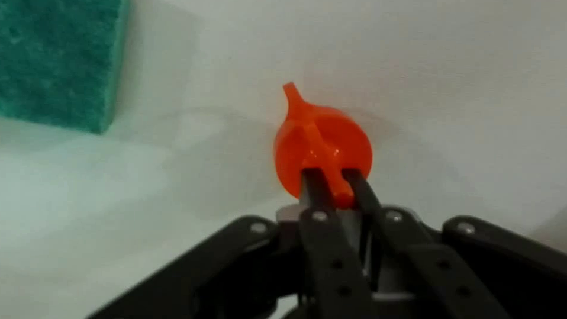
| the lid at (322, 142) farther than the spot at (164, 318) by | 9.3cm |
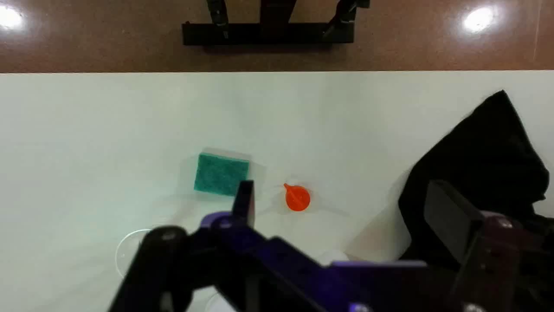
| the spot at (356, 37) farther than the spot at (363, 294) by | 125.0cm |
